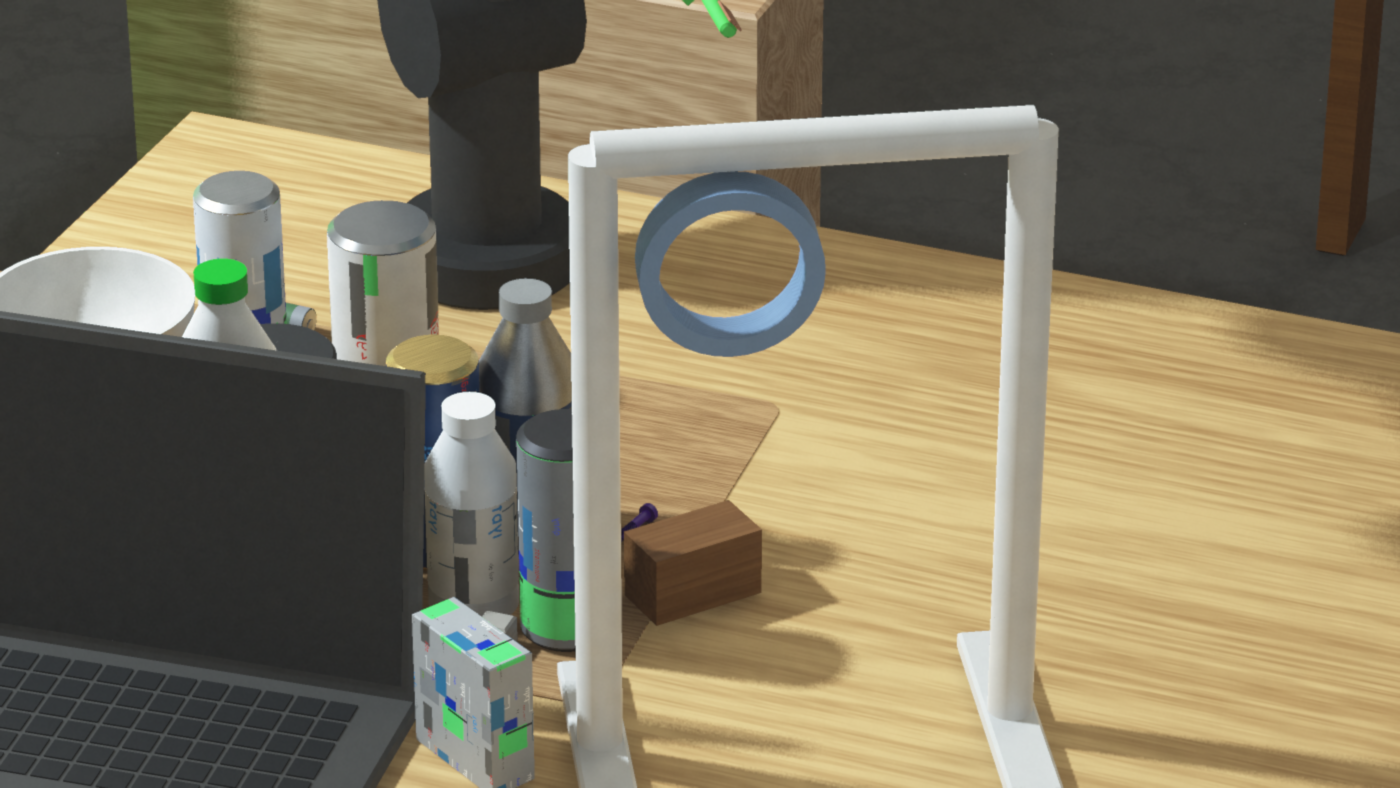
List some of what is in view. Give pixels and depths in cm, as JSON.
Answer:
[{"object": "can", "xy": [381, 279], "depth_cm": 281.2}]

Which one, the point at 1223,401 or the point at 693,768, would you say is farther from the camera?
the point at 1223,401

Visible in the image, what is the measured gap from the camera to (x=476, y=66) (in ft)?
9.538

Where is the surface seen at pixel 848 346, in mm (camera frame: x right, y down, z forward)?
(94, -30, 2947)

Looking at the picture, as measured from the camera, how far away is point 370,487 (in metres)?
2.537

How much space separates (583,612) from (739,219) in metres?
0.648

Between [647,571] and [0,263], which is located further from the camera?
[0,263]

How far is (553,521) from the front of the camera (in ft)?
8.517

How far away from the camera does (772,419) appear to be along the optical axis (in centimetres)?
286.7

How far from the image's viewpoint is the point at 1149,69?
538.1 cm

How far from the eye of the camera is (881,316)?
9.779ft

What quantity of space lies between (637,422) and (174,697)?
40.7cm

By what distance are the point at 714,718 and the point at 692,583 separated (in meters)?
0.107

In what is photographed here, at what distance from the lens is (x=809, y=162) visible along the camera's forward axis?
2.372 meters

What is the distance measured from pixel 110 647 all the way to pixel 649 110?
5.385ft

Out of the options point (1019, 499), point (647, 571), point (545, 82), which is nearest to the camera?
point (1019, 499)

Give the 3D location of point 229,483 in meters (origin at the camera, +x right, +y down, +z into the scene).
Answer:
(-0.259, 0.049, 2.560)

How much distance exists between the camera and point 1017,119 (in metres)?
2.380
